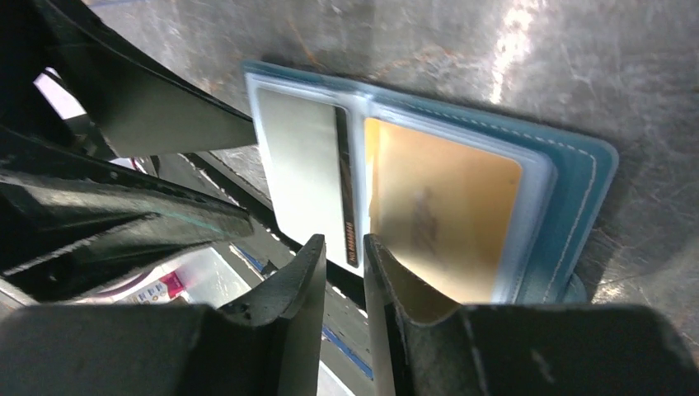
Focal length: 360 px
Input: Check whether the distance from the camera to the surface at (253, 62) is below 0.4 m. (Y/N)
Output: Y
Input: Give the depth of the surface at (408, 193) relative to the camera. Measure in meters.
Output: 0.125 m
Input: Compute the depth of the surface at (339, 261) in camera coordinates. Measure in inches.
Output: 7.4 in
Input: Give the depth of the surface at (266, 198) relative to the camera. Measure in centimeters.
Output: 25.0 cm
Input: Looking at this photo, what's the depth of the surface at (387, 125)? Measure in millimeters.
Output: 117 mm
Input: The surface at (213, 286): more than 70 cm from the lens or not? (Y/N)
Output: N
